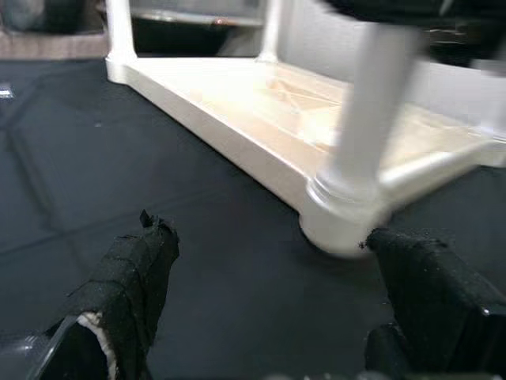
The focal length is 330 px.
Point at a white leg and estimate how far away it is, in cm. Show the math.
Pixel: (343, 206)
Edges: (332, 253), (388, 26)
Size in pixels = √((388 - 332)² + (253 - 26)²) = 234 px
Actual size ≈ 13.5 cm
Distance = focal length × actual size / size in pixels = 330 × 13.5 / 234 = 19.0 cm
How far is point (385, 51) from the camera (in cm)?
16.5
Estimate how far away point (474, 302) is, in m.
0.06
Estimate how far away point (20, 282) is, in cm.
16.6
